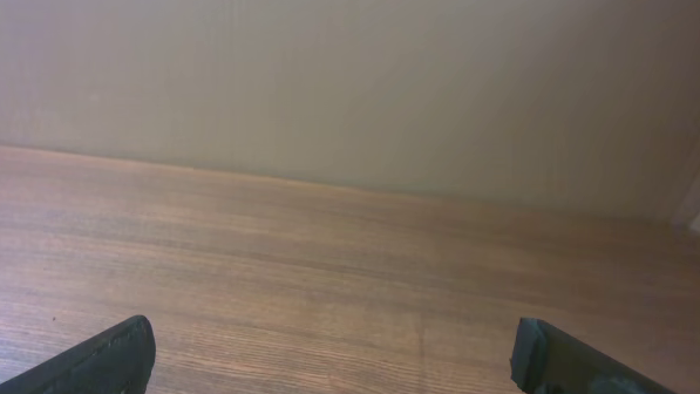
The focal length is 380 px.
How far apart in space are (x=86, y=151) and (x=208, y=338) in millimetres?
520

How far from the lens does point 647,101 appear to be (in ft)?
1.841

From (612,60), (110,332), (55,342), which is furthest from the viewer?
(612,60)

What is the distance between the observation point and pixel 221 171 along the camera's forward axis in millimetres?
633

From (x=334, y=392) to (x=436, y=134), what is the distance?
1.404 feet

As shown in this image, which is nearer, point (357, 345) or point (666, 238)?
point (357, 345)

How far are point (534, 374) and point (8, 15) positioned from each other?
800mm

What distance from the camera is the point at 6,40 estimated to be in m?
0.576

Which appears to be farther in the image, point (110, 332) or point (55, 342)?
point (55, 342)

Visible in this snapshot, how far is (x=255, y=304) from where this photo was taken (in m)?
0.360

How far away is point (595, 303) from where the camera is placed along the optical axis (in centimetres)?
41.8

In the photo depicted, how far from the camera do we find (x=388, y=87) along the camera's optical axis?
22.68 inches

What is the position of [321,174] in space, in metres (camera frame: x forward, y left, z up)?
(0.643, 0.048, 0.039)

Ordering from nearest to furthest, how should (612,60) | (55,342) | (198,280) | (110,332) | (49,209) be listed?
(110,332)
(55,342)
(198,280)
(49,209)
(612,60)

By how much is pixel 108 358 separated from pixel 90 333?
0.972 ft

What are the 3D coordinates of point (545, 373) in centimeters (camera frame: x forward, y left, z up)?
(8.5, -4.3, -3.9)

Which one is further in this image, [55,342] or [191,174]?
[191,174]

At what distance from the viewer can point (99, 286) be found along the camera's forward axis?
0.357 m

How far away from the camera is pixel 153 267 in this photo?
39.1 centimetres

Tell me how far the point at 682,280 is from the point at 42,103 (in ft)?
3.199

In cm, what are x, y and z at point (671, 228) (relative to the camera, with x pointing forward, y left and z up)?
(61.8, -51.5, -5.0)

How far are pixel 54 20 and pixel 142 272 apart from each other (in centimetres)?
45.4

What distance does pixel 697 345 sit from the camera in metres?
0.375
